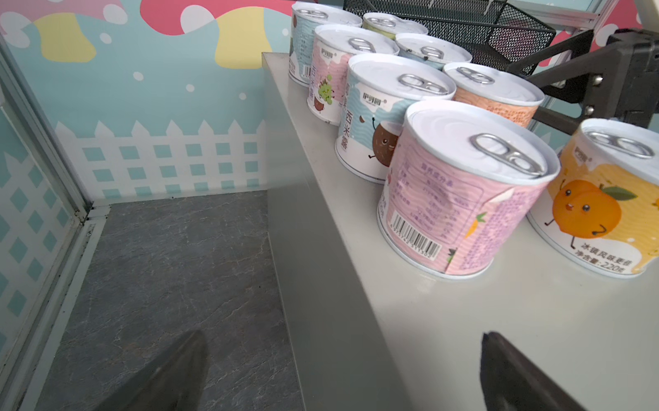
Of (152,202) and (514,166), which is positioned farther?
(152,202)

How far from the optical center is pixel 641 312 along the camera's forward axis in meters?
0.147

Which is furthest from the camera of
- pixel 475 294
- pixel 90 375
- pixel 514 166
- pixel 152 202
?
pixel 152 202

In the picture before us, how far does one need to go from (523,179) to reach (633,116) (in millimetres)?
183

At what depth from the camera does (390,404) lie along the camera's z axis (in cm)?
12.7

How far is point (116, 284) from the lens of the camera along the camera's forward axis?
0.495 m

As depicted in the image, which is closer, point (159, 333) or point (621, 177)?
point (621, 177)

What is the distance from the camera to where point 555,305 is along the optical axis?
14.4cm

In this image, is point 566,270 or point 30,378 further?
point 30,378

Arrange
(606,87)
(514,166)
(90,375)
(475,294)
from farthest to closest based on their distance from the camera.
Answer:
(90,375), (606,87), (475,294), (514,166)

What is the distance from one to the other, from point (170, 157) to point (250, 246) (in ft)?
0.866

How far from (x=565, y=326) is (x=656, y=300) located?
7.5cm

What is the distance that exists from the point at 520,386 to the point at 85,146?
73.7 cm

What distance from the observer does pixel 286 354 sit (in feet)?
1.467

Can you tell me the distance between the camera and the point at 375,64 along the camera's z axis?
0.194 metres

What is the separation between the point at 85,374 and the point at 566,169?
1.906ft

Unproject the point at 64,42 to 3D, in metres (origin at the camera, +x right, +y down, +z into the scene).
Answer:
(-0.424, -0.246, 0.454)

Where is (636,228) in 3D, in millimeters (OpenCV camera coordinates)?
(159, 11, 136)

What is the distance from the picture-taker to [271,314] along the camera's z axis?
1.597 feet

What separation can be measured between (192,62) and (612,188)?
605 mm

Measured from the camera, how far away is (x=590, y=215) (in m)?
0.150

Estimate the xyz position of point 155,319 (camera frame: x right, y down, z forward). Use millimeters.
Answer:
(-274, 167, 462)

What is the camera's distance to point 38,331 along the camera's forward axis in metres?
0.448
